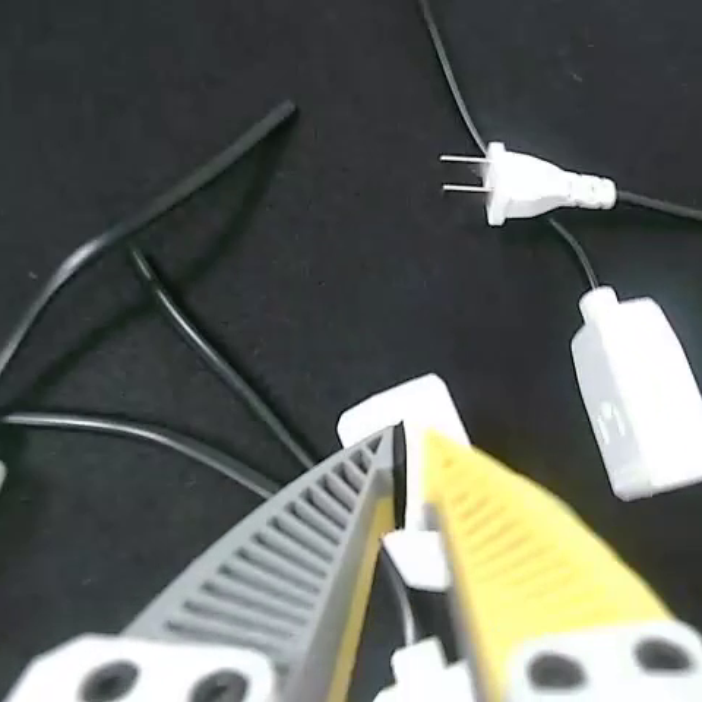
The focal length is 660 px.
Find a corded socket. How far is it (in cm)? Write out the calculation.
Pixel: (650, 420)
Edges: (605, 287), (674, 488)
Span in the image = √((674 - 605)² + (488 - 287)²) = 213 px
Actual span ≈ 5.5 cm
Depth = focal length · actual span / span in the image = 660 · 5.5 / 213 = 17.0 cm
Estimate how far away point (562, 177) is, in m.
0.193
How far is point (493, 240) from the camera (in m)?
0.200
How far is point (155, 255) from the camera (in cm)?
18.7
